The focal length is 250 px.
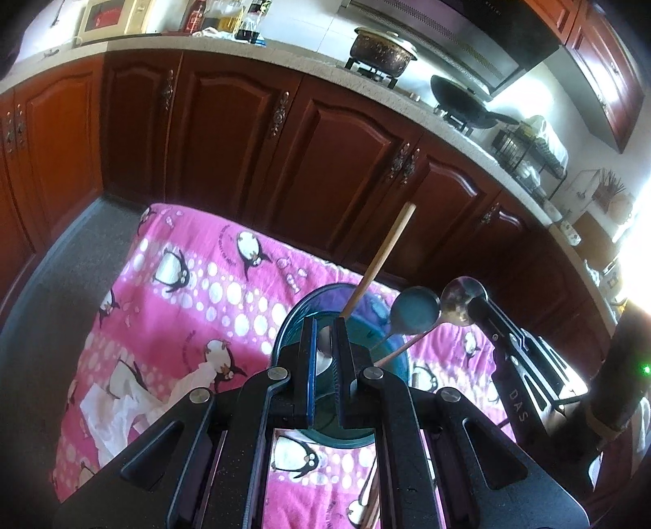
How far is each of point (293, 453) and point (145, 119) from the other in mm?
1025

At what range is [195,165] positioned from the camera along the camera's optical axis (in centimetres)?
77.4

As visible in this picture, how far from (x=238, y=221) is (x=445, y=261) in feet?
2.959

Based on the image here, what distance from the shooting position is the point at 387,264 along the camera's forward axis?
1.068 m

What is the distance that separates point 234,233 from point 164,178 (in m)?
0.765

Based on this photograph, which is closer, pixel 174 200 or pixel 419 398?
pixel 419 398

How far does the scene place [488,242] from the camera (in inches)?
36.49

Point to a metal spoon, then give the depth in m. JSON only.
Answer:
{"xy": [462, 301], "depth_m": 0.168}

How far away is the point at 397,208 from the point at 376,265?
73.9 cm

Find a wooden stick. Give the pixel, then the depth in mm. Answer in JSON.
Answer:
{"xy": [379, 261], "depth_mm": 192}

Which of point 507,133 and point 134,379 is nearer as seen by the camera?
point 134,379

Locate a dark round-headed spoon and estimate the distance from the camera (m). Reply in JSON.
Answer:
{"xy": [415, 315], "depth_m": 0.181}

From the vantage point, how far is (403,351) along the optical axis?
0.641ft

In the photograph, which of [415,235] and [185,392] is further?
[415,235]

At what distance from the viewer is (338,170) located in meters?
0.781

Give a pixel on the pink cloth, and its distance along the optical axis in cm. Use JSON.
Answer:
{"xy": [183, 285], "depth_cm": 26.2}

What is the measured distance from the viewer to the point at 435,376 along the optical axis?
13.47 inches

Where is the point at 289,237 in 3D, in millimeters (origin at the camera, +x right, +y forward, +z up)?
(-130, 1000, 116)

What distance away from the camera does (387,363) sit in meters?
0.205

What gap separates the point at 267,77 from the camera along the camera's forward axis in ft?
1.842

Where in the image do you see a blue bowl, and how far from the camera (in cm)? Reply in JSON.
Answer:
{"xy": [285, 326], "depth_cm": 16.9}

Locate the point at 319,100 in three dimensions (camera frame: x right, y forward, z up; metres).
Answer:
(-0.007, 0.615, 0.480)

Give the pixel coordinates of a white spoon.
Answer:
(324, 350)
